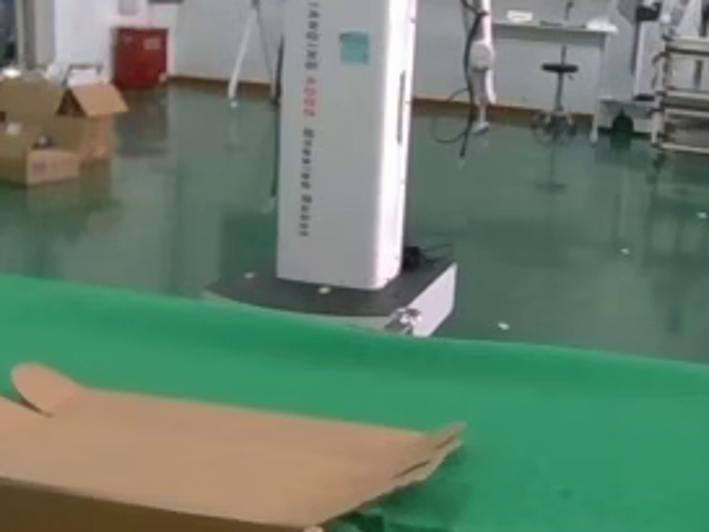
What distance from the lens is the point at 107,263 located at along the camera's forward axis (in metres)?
3.89

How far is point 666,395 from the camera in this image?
0.72 metres

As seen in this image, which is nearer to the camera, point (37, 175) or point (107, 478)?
point (107, 478)

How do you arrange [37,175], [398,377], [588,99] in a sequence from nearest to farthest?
[398,377], [37,175], [588,99]

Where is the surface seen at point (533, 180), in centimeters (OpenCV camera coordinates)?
(94.6, -45.0, 529.9)

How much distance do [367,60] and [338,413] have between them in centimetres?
191.2

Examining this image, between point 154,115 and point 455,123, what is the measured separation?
1897mm

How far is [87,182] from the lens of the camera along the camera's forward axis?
199.57 inches

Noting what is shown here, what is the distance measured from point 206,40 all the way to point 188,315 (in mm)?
6743

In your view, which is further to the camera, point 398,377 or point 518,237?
point 518,237

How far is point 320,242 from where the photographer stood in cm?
266.2

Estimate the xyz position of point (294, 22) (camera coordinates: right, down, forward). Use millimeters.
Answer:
(-138, -597, 2557)

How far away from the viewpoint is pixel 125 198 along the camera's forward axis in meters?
4.81

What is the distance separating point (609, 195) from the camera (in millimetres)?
5037

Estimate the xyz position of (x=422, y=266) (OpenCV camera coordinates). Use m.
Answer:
(0.196, 0.001, 2.883)

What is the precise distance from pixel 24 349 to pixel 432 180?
177.06 inches

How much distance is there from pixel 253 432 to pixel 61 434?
4.40 inches

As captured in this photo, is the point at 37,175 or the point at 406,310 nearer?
the point at 406,310

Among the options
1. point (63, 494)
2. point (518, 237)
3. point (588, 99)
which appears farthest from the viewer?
point (588, 99)

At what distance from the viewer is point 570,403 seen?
710mm

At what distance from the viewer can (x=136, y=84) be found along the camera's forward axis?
23.738 feet

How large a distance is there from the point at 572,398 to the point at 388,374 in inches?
5.53

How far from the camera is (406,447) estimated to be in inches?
24.17
